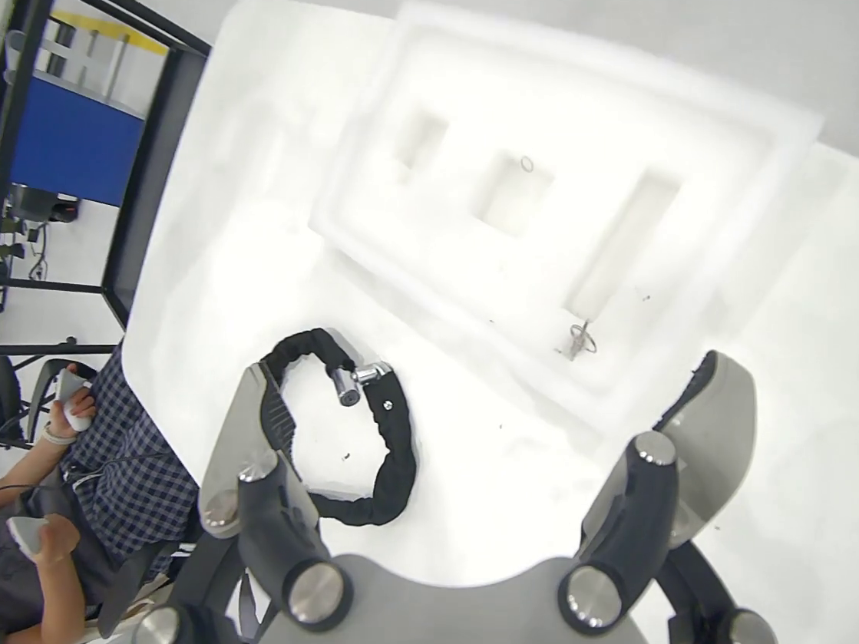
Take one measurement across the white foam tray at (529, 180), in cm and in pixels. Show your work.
Real span ≈ 21.1 cm
Edges: (450, 328), (624, 48)
Apparent span = sqrt((624 - 450)^2 + (328 - 48)^2) = 330 px
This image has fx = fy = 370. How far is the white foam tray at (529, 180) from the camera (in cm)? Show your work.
Depth = focal length * real span / apparent span = 370 * 21.1 / 330 = 23.7 cm
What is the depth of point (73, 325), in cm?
219.2
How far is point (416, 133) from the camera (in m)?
0.288
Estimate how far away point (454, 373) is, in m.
0.310
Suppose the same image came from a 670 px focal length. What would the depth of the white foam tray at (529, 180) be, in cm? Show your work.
Depth = focal length * real span / apparent span = 670 * 21.1 / 330 = 42.8 cm
